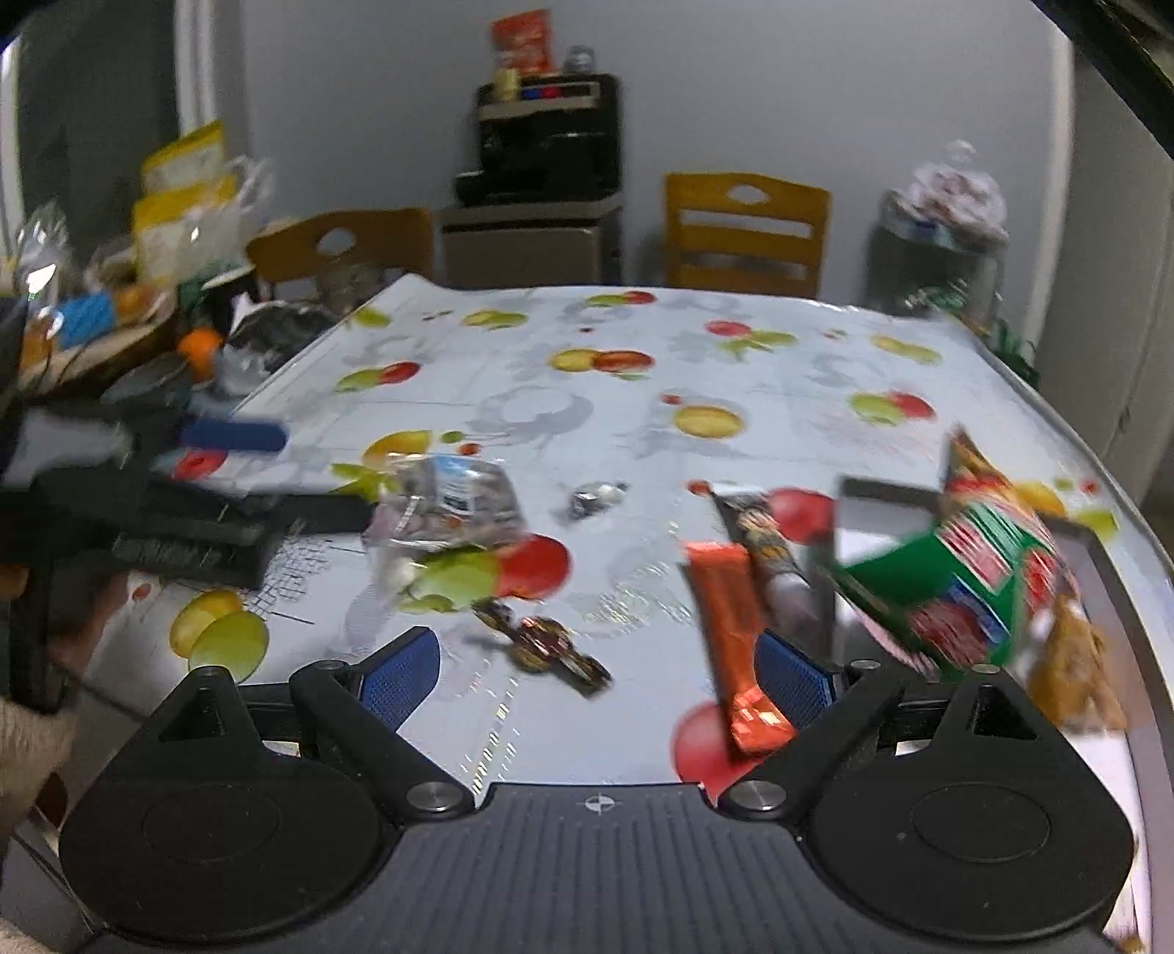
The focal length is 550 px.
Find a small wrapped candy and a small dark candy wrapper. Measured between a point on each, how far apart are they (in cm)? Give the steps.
Small wrapped candy: at (595, 500), depth ≈ 33.6 cm
Small dark candy wrapper: at (544, 646), depth ≈ 24.5 cm
Offset across the image ≈ 7.1 cm
Depth offset = 33.6 - 24.5 = 9.1 cm
Straight-line distance = sqrt(offset across the image^2 + depth offset^2) = sqrt(7.1^2 + 9.1^2) = 11.5 cm
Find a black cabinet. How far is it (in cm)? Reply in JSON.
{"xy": [544, 147], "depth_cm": 118.5}
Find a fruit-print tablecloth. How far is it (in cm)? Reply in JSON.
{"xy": [734, 353], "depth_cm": 53.9}
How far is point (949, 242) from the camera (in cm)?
103.6
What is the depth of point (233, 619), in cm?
26.6
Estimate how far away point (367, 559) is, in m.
0.31
